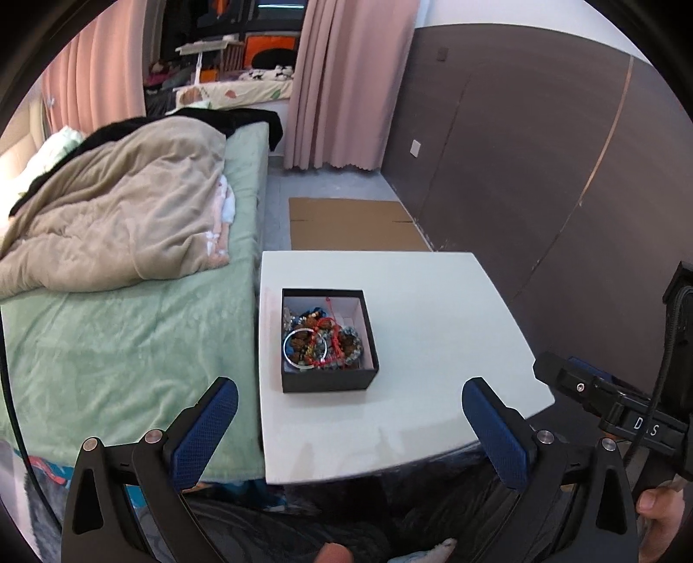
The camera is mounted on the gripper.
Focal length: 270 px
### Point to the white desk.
x=433, y=312

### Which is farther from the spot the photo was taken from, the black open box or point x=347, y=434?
The black open box.

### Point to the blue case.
Not in frame.

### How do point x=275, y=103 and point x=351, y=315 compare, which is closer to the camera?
Point x=351, y=315.

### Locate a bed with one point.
x=129, y=325

